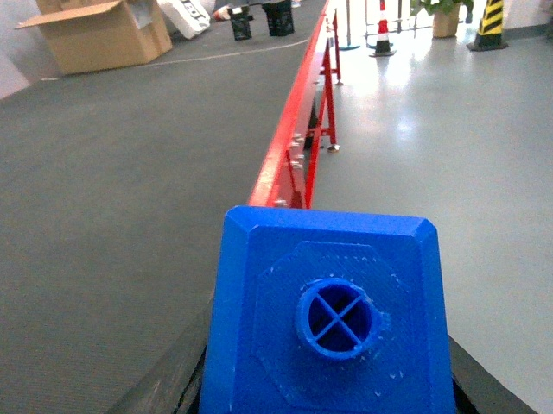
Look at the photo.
How far back from the lens is the red rail at x=289, y=139 in centimetres?
Answer: 67.1
Is the spot at pixel x=300, y=335 further back in the scene than the grey belt at x=112, y=216?
Answer: No
What distance separates the spot at pixel x=255, y=371 from the camera in centimetres?
Answer: 6.2
Quick check: how far is the red rail at x=289, y=139 from the grey belt at x=112, y=216 in centimetres?
Answer: 34.1
How far back from the lens is the spot at pixel x=324, y=377 in centimetres?
Answer: 6.3
